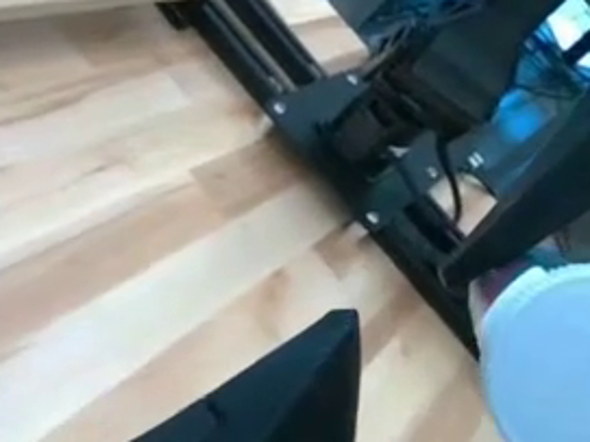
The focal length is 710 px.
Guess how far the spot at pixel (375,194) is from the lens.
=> Roughly 540mm.
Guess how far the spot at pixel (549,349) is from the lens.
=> Roughly 78mm.
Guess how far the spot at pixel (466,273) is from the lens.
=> Roughly 129mm.
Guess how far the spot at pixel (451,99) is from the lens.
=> Roughly 476mm.
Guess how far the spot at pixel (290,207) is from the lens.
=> Roughly 518mm.
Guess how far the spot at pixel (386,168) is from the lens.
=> Roughly 552mm.
